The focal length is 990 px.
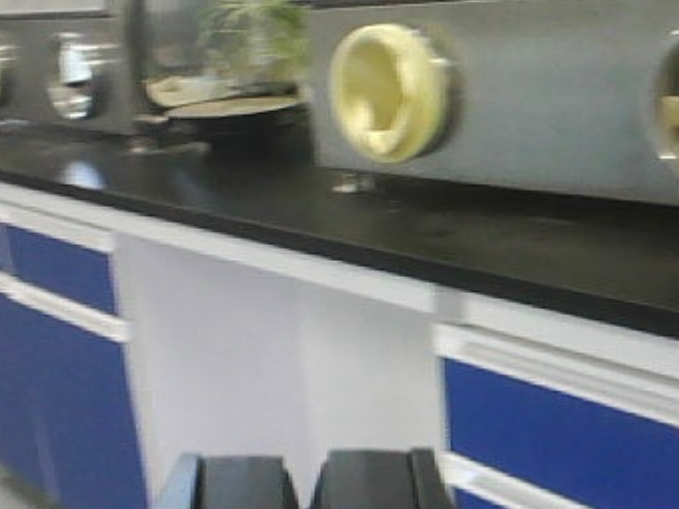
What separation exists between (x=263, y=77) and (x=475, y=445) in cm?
92.1

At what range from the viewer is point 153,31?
1.679m

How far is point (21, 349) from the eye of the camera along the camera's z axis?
1.811 meters

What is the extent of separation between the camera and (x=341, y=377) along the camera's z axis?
5.271ft

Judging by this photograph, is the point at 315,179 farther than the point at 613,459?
Yes

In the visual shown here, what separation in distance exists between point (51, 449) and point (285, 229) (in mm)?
979

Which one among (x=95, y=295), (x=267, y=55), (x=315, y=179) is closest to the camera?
(x=315, y=179)

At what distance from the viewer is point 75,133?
75.01 inches

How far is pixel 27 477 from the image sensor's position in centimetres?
197.6

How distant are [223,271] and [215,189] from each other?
28.4 centimetres

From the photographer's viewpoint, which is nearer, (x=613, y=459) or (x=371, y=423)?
(x=613, y=459)

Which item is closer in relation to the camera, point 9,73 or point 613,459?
point 613,459

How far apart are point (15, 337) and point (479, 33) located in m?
1.163

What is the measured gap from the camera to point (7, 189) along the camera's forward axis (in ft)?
5.347

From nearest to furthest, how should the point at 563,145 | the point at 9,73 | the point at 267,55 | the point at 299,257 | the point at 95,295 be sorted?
the point at 563,145
the point at 299,257
the point at 95,295
the point at 267,55
the point at 9,73

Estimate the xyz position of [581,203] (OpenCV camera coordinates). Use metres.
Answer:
(0.258, -0.054, 1.068)

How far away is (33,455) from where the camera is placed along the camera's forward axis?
1914 millimetres

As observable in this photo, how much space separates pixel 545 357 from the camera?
0.875m

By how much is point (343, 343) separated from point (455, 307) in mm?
667

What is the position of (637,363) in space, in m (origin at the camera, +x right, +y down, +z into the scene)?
(0.236, 0.087, 0.795)

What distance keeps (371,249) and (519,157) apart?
0.181 metres

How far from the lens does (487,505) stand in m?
0.985

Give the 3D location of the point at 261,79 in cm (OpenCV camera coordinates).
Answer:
(-13.5, -30.3, 170.7)
